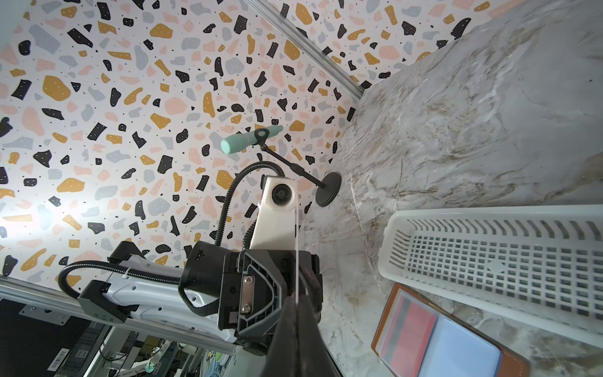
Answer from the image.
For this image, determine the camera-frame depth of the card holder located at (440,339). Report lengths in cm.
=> 25.8
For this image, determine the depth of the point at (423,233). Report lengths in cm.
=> 34.7
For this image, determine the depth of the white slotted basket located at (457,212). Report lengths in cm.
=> 27.8
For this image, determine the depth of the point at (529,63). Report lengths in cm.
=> 32.9
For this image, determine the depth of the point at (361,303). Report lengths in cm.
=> 38.9
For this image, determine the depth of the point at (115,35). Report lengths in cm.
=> 61.1
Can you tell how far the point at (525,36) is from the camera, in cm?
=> 35.7
